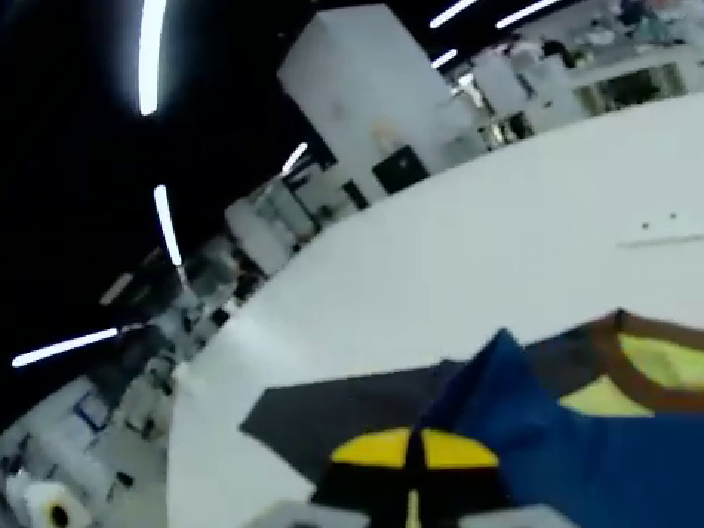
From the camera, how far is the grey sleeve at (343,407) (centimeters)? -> 29.3 cm
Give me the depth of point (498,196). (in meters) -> 0.513 m
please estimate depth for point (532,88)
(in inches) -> 65.1 in
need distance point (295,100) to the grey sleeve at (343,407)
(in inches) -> 133.2 in
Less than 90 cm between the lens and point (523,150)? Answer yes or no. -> yes
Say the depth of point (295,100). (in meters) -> 3.006 m
